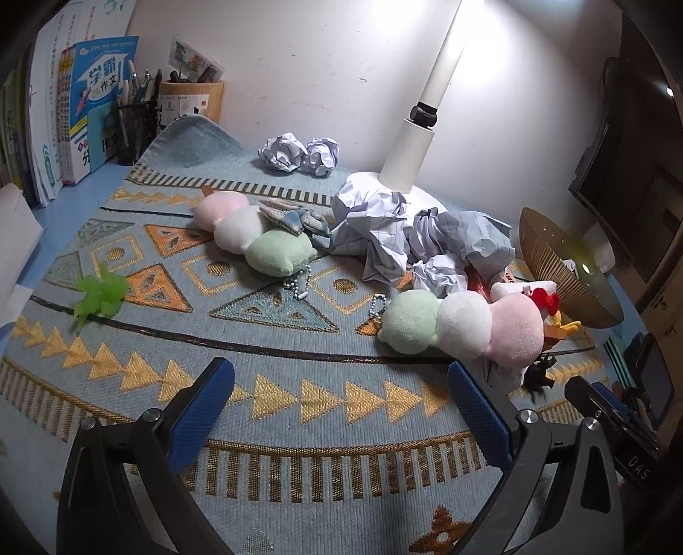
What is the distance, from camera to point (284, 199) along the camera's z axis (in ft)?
0.916

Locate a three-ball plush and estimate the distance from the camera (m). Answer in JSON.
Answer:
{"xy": [465, 326], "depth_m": 0.144}

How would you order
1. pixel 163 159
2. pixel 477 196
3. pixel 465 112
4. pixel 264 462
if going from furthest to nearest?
pixel 477 196
pixel 465 112
pixel 163 159
pixel 264 462

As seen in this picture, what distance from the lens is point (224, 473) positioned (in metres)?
0.095

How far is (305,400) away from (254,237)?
118 millimetres

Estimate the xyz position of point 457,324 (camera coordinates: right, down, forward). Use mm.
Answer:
(73, 24, 147)

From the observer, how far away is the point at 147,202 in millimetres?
216

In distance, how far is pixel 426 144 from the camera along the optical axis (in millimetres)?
296

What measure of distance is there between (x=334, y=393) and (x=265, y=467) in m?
0.060

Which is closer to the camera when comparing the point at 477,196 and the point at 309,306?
the point at 309,306

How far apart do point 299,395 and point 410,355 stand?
0.085 metres

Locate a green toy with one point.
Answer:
[100,294]

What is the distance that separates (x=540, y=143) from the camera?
33.5 centimetres

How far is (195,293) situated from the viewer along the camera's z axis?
0.536 feet

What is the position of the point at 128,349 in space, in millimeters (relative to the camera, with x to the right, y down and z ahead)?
(-129, 39, 119)

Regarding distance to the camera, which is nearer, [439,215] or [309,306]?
[309,306]

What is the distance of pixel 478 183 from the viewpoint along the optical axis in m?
0.408

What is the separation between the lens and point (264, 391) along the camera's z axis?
13.3 centimetres
